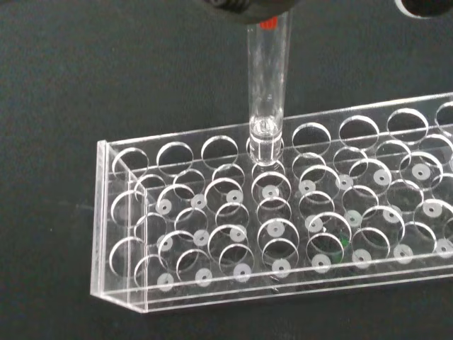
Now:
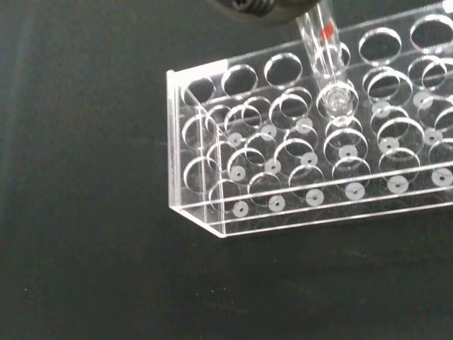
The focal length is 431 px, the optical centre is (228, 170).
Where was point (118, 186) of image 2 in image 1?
[30, 252]
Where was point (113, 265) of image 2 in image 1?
out of view
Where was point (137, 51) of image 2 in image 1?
[63, 105]
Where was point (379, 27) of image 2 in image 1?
[310, 121]
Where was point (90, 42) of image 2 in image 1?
[9, 90]
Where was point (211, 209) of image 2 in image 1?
[136, 286]
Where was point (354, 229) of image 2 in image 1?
[280, 307]
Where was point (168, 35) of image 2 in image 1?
[98, 92]
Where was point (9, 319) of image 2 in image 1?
out of view
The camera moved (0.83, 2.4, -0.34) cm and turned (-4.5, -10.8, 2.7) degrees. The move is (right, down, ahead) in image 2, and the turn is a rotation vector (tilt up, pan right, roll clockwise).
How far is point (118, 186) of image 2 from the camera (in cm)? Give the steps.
In image 1: (30, 252)
Lens distortion: small
With the camera's turn undone = (30, 252) rotated by (4.5, 10.8, -2.7) degrees = (126, 220)
Shift in y = 220 - 186 = 34 px
Pixels from centre = 220 - 170 = 50 px
Depth = (focal length * move down - pixels from centre * move ahead) / shift = (431 * 2.4 - 50 * (-0.34)) / 34 = (1034.4 - (-17)) / 34 = 1051.4 / 34 = 30.9 cm
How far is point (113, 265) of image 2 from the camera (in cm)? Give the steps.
In image 1: out of view, so can't triangulate
Estimated depth ≈ 29.6 cm
